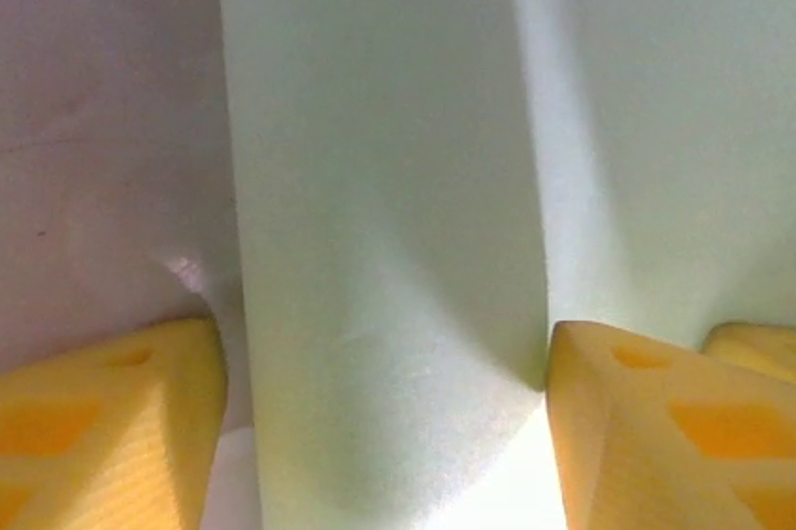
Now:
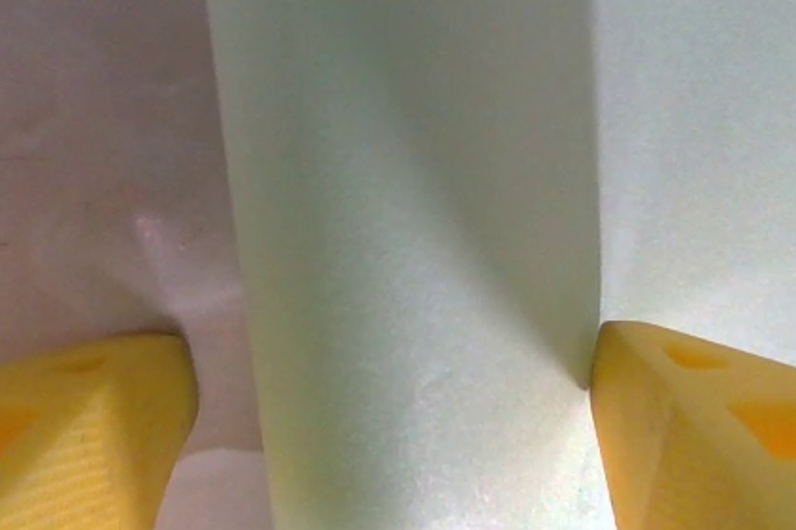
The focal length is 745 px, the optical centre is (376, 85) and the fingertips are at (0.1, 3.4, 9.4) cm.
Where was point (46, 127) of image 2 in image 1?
[87, 109]
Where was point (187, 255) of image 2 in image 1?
[216, 230]
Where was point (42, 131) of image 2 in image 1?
[83, 113]
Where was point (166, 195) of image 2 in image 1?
[200, 169]
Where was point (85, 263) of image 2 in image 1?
[120, 248]
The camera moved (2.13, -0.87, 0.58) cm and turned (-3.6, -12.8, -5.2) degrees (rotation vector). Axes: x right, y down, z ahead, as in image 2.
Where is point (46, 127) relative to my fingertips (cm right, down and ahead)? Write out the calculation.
In image 1: (87, 109)
Lens distortion: small
With the camera's turn undone = (87, 109) rotated by (3.6, 12.8, 5.2) degrees = (267, 45)
Parallax in x = 267 − 46 = 221 px
Pixels from centre = 267 − 376 = -109 px
Depth = (focal length × move right − pixels from centre × move ahead) ÷ parallax = (745 × 2.13 − (-109) × 0.58) ÷ 221 = (1586.85 − (-63.22)) ÷ 221 = 1650.07 ÷ 221 = 7.5 cm
Right of the camera = (x − centre x) × depth ÷ focal length = (46 − 376) × 7.5 ÷ 745 = -3.3 cm
Down from the camera = (y − centre y) × depth ÷ focal length = (127 − 85) × 7.5 ÷ 745 = 0.4 cm
From the fingertips = (right, down, depth) − fingertips = (-3.3, 0.4, 7.5) − (0.1, 3.4, 9.4) = (-3.4, -3.0, -1.9) cm
Is that point where the fingertips would close? no
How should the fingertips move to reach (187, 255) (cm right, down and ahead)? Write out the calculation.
In image 1: (216, 230)
Lens distortion: small
With the camera's turn undone = (216, 230) rotated by (3.6, 12.8, 5.2) degrees = (375, 172)
Parallax in x = 375 − 187 = 188 px
Pixels from centre = 375 − 376 = -1 px
Depth = (focal length × move right − pixels from centre × move ahead) ÷ parallax = (745 × 2.13 − (-1) × 0.58) ÷ 188 = (1586.85 − (-0.58)) ÷ 188 = 1587.43 ÷ 188 = 8.4 cm
Right of the camera = (x − centre x) × depth ÷ focal length = (187 − 376) × 8.4 ÷ 745 = -2.1 cm
Down from the camera = (y − centre y) × depth ÷ focal length = (255 − 85) × 8.4 ÷ 745 = 1.9 cm
From the fingertips = (right, down, depth) − fingertips = (-2.1, 1.9, 8.4) − (0.1, 3.4, 9.4) = (-2.2, -1.5, -1.0) cm
Is that point where the fingertips would close? maybe
